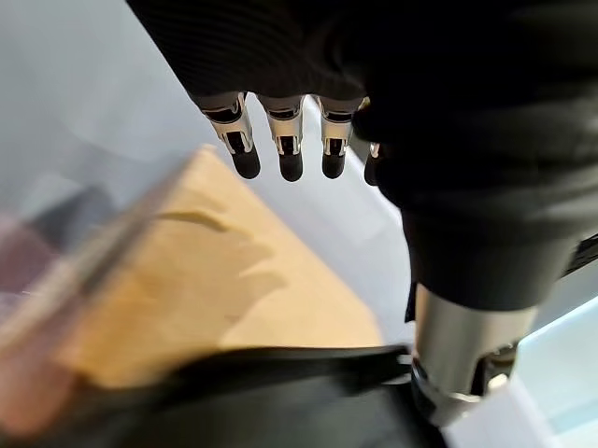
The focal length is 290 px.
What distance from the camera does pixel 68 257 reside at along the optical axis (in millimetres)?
160

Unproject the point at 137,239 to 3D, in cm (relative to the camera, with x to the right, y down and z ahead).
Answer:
(-9.1, -0.1, 15.9)

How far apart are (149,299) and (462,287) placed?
137 mm

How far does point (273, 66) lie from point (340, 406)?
0.146m

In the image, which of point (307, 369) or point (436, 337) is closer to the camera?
point (436, 337)

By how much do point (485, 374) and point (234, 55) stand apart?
100 millimetres

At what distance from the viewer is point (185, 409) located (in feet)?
0.372

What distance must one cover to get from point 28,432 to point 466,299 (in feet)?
0.449

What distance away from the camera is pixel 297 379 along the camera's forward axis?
0.455ft

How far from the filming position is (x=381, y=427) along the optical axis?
14.9 cm

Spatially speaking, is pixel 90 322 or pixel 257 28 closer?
pixel 257 28

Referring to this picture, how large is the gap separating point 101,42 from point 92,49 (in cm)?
1.0

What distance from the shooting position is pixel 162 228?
17.0 centimetres

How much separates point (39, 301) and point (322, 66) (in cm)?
15.8

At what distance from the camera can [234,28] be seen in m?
0.062

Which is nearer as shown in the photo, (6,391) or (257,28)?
(257,28)

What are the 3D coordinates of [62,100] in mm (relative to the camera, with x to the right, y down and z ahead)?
(-161, -93, 193)

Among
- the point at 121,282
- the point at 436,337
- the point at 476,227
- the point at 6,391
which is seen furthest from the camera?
the point at 121,282

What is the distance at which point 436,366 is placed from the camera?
7.9cm

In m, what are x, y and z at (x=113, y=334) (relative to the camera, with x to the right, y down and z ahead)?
(-0.082, 0.040, 0.125)

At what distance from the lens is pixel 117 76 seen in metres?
0.218

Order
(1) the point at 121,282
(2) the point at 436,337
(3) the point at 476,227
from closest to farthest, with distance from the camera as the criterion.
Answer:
(3) the point at 476,227 < (2) the point at 436,337 < (1) the point at 121,282

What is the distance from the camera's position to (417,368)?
8.5cm
